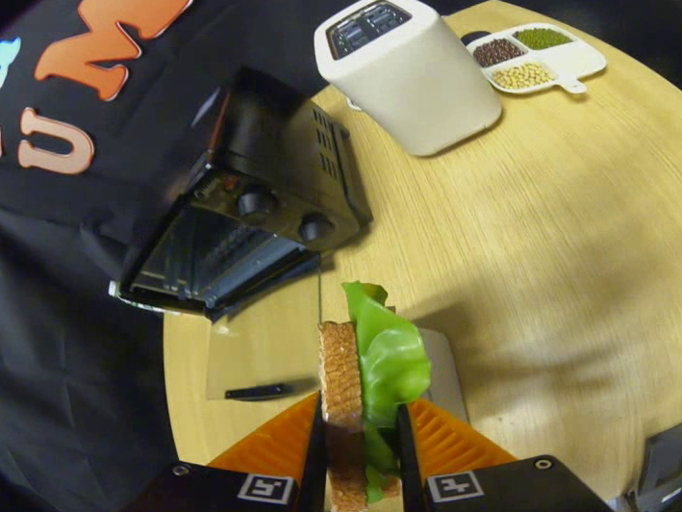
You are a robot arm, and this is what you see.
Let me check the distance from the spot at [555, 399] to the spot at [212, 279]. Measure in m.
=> Estimated: 0.469 metres.
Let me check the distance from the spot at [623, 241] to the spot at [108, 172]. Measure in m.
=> Estimated: 1.122 metres.
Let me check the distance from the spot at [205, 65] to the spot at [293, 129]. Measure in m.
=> Estimated: 0.427 metres.
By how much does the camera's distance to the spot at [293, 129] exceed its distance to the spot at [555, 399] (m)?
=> It's 0.142 metres farther away.
